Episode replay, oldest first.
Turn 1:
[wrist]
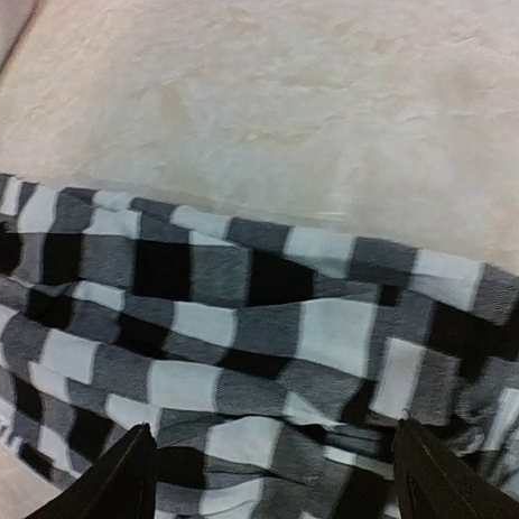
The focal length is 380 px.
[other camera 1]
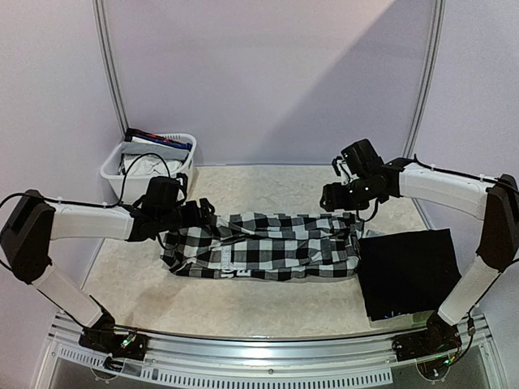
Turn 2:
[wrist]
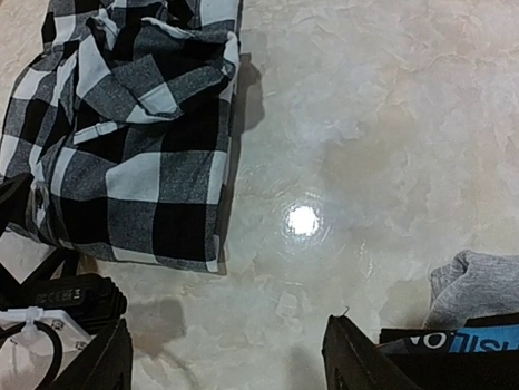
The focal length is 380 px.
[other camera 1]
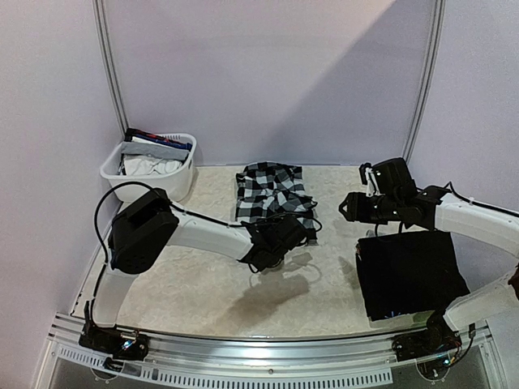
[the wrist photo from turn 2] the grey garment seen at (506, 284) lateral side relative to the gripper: right
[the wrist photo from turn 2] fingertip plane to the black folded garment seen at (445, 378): 0.7 inches
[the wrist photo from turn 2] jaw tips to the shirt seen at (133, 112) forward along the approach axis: 7.2 inches
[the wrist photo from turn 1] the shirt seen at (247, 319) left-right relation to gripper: left
